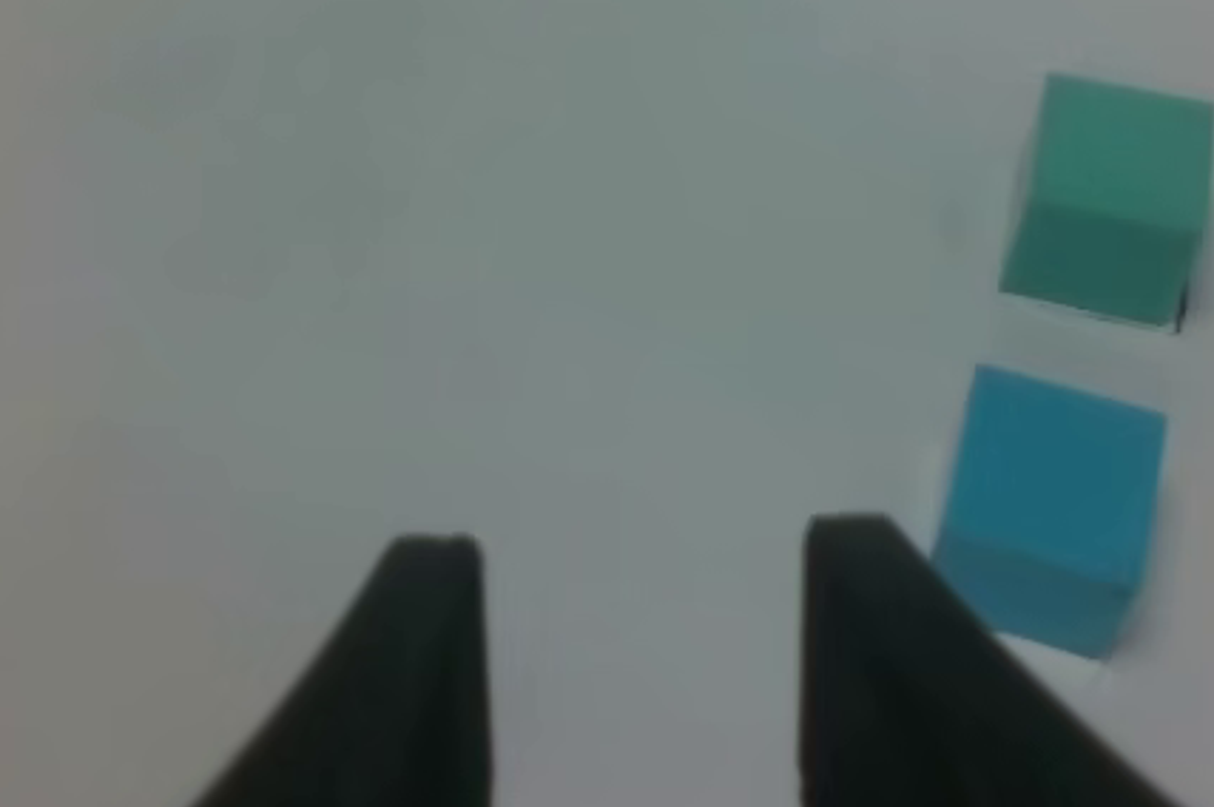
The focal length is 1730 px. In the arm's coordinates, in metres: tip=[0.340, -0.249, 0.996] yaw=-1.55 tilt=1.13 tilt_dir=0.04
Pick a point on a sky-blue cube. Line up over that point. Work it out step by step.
Sky-blue cube: pixel (1050, 507)
Going straight down, the gripper lands: below the image
Error right in the image ~ 0.090 m
Error up in the image ~ 0.118 m
Image right, in the arm's axes = (cos(yaw), sin(yaw)) = (cos(-1.55), sin(-1.55)) = (0.021, -1.000)
Image up, in the arm's axes = (-sin(yaw), cos(yaw)) = (1.000, 0.021)
Move = error right * image right + error up * image up = 0.090 * (0.021, -1.000) + 0.118 * (1.000, 0.021) = (0.120, -0.088) m
Target = tip + move = (0.340, -0.249) + (0.120, -0.088) = (0.460, -0.337) m
Distance to move = sqrt(0.120**2 + (-0.088)**2) = 0.149 m
Lined up before moving (within 0.02 m)? 0.149 >= 0.02, so no
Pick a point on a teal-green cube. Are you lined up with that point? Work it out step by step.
Teal-green cube: pixel (1113, 194)
Going straight down, the gripper lands: below the image
Error right in the image ~ 0.119 m
Error up in the image ~ 0.195 m
Image right, in the arm's axes = (cos(yaw), sin(yaw)) = (cos(-1.55), sin(-1.55)) = (0.021, -1.000)
Image up, in the arm's axes = (-sin(yaw), cos(yaw)) = (1.000, 0.021)
Move = error right * image right + error up * image up = 0.119 * (0.021, -1.000) + 0.195 * (1.000, 0.021) = (0.197, -0.115) m
Target = tip + move = (0.340, -0.249) + (0.197, -0.115) = (0.537, -0.364) m
Distance to move = sqrt(0.197**2 + (-0.115)**2) = 0.228 m
Lined up (within 0.02 m)? 0.228 >= 0.02, so no
